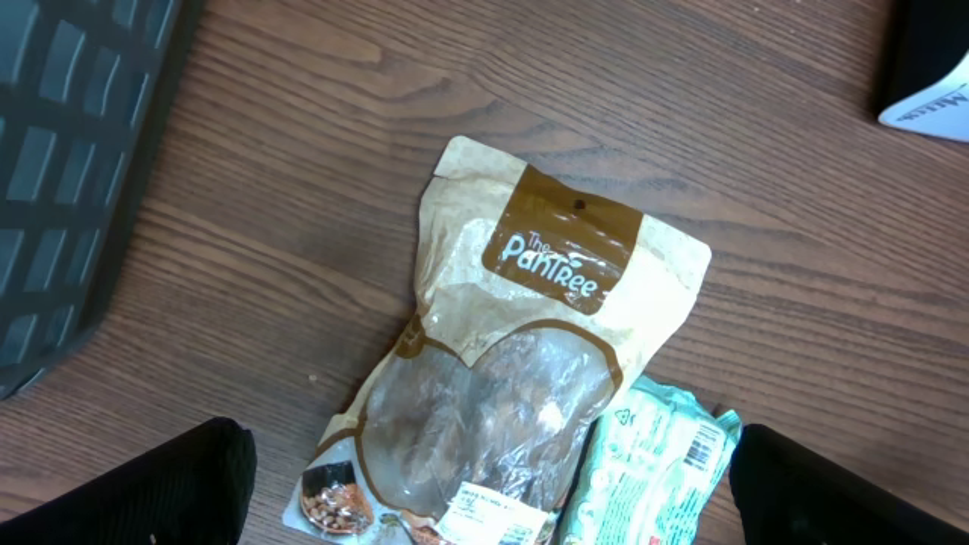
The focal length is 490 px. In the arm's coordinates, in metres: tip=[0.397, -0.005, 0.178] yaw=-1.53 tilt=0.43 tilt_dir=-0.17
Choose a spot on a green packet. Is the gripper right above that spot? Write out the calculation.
Green packet: at (660, 447)
Spot straight below the gripper: (455, 331)
Offset right in the picture: about 0.113 m
Offset up in the picture: about -0.068 m
Picture right, in the arm's axes = (cos(yaw), sin(yaw)) = (cos(-1.53), sin(-1.53)) = (0.041, -0.999)
Picture up, in the arm's axes = (-sin(yaw), cos(yaw)) = (0.999, 0.041)
Move = offset right * picture right + offset up * picture up = 0.113 * (0.041, -0.999) + (-0.068) * (0.999, 0.041) = (-0.063, -0.116) m
Target = tip + move = (0.397, -0.005) + (-0.063, -0.116) = (0.334, -0.121) m
Distance to move = sqrt((-0.063)^2 + (-0.116)^2) = 0.132 m
Lined up (within 0.02 m)? 0.132 >= 0.02, so no
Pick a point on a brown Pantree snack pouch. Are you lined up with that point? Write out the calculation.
Brown Pantree snack pouch: at (556, 277)
Spot straight below the gripper: (455, 331)
Offset right in the picture: about 0.052 m
Offset up in the picture: about 0.026 m
Picture right, in the arm's axes = (cos(yaw), sin(yaw)) = (cos(-1.53), sin(-1.53)) = (0.041, -0.999)
Picture up, in the arm's axes = (-sin(yaw), cos(yaw)) = (0.999, 0.041)
Move = offset right * picture right + offset up * picture up = 0.052 * (0.041, -0.999) + 0.026 * (0.999, 0.041) = (0.028, -0.051) m
Target = tip + move = (0.397, -0.005) + (0.028, -0.051) = (0.425, -0.056) m
Distance to move = sqrt(0.028^2 + (-0.051)^2) = 0.058 m
Lined up (within 0.02 m)? 0.058 >= 0.02, so no
